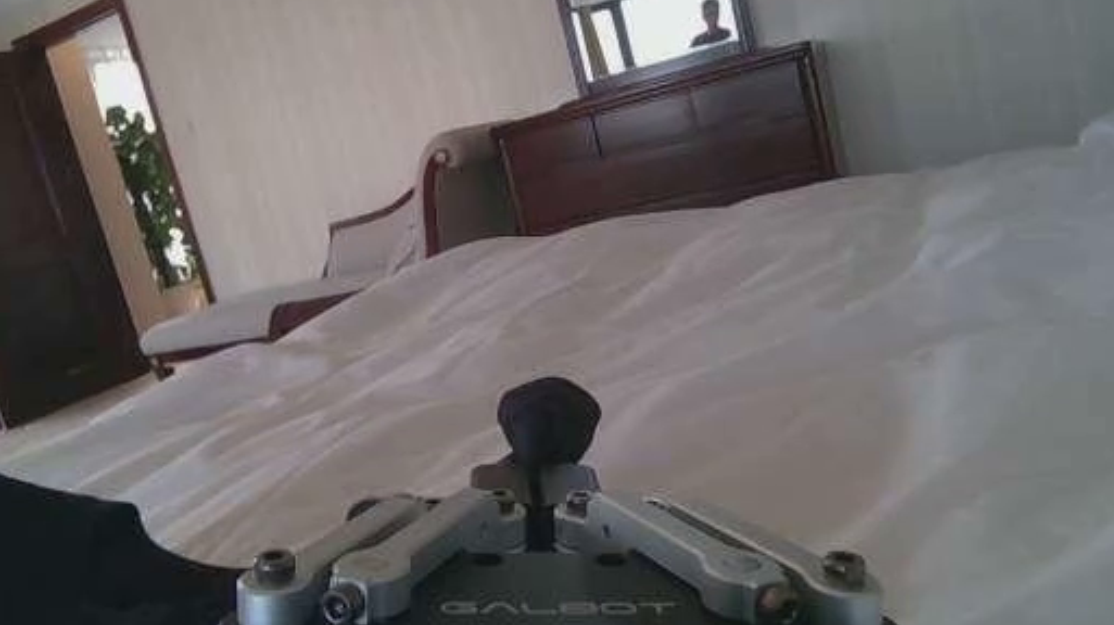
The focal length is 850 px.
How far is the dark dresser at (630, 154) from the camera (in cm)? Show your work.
Real span ≈ 112.4 cm
Opposite edges: (510, 185), (826, 106)
Apparent span = √((826 - 510)² + (185 - 106)²) = 326 px
Distance = focal length × real span / apparent span = 850 × 112.4 / 326 = 293.1 cm
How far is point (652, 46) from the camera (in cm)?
328.3
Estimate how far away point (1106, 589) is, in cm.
28.0
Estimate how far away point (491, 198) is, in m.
3.376
